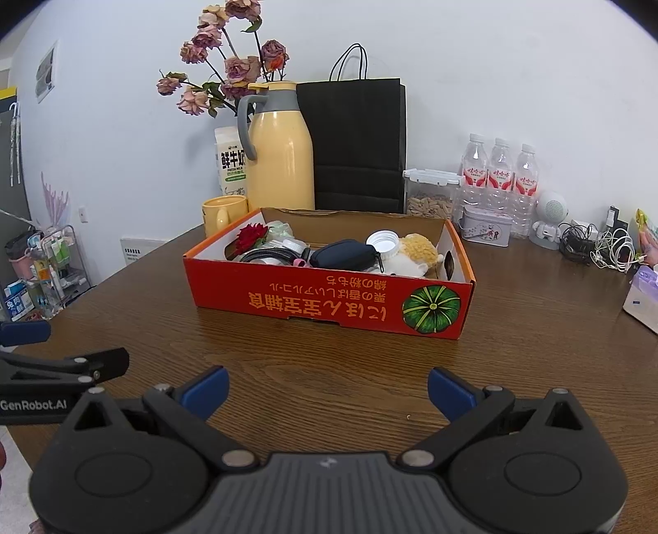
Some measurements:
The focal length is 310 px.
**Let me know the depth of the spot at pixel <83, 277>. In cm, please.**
142.5 cm

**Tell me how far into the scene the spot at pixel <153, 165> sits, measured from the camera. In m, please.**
0.923 m

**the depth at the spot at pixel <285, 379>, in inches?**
10.6 in

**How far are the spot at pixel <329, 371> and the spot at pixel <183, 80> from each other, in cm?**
77.2 cm

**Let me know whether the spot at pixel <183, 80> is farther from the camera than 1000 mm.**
no

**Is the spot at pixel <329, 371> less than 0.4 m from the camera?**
yes

